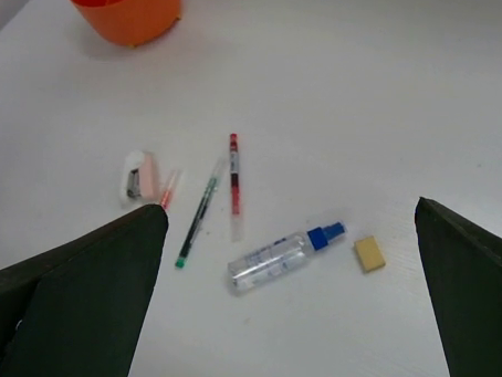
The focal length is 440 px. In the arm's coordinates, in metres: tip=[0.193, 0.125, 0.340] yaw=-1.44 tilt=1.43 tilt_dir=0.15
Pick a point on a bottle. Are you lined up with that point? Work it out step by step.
Bottle: at (272, 261)
Where the gripper would land if it went straight down: (355, 347)
Gap right in the picture ≈ -0.077 m
Gap up in the picture ≈ 0.081 m
Picture right, in the arm's axes = (cos(yaw), sin(yaw)) = (cos(-1.44), sin(-1.44)) = (0.130, -0.991)
Picture up, in the arm's axes = (-sin(yaw), cos(yaw)) = (0.991, 0.130)
Move = gap right × picture right + gap up × picture up = -0.077 × (0.130, -0.991) + 0.081 × (0.991, 0.130) = (0.070, 0.087) m
Target = tip + move = (0.193, 0.125) + (0.070, 0.087) = (0.263, 0.212) m
Length of the move = √(0.070² + 0.087²) = 0.112 m
Lined up (within 0.02 m)? 0.112 ≥ 0.02, so no
